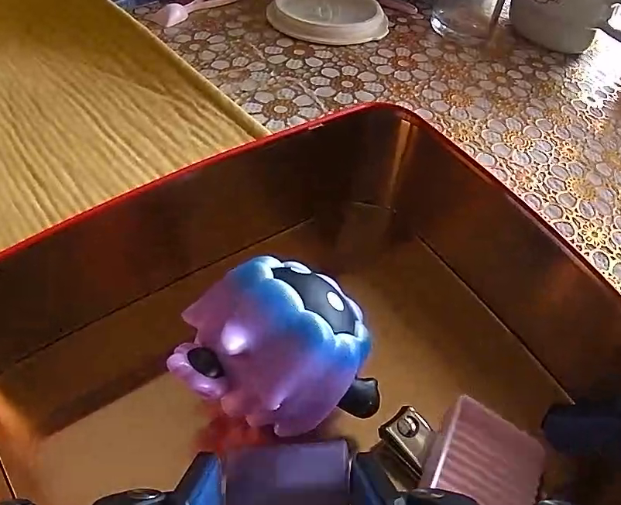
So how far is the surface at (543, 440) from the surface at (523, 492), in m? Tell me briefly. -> 0.032 metres
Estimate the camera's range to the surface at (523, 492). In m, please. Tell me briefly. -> Its depth is about 0.161 metres.
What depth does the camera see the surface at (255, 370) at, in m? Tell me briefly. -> Somewhere near 0.149 metres.
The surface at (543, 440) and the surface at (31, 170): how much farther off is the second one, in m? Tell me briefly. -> Roughly 0.082 metres farther from the camera.
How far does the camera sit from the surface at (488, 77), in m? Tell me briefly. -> The surface at (488, 77) sits about 0.359 metres away.
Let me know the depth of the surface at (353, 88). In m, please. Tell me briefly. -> That's 0.335 metres.
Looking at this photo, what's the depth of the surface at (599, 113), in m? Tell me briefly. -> Around 0.350 metres.
